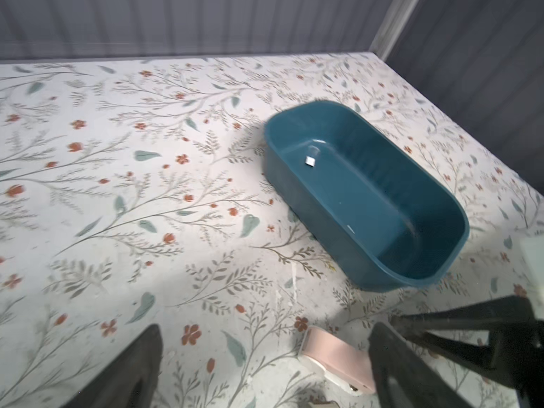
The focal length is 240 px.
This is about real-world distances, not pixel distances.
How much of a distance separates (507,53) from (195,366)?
76.1 centimetres

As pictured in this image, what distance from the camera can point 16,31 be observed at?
35.0 centimetres

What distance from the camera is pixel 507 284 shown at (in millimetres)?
329

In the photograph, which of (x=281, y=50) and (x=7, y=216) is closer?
(x=7, y=216)

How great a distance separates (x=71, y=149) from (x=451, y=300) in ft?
1.619

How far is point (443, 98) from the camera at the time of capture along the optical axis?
24.59 inches

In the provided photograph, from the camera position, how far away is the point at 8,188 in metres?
0.241

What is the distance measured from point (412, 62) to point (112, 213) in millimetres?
792

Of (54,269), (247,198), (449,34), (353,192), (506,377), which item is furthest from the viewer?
(449,34)

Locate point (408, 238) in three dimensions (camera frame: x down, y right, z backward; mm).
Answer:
(43, 185, -328)

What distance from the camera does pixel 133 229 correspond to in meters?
0.250

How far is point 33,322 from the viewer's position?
189mm

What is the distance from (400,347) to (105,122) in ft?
1.280

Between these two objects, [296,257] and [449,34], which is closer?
[296,257]

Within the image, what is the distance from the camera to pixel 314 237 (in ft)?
0.978

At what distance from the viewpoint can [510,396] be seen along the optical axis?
25.0 cm

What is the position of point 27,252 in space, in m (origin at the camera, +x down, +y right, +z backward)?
(0.042, -0.227, -0.215)

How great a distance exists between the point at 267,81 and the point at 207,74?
116mm

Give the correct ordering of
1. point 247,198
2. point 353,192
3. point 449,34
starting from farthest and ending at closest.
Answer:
1. point 449,34
2. point 353,192
3. point 247,198

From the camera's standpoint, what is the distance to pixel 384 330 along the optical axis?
88 millimetres

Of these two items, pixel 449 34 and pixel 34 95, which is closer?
pixel 34 95

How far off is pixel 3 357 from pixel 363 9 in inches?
33.07

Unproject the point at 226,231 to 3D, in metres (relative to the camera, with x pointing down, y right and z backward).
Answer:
(0.029, -0.053, -0.275)
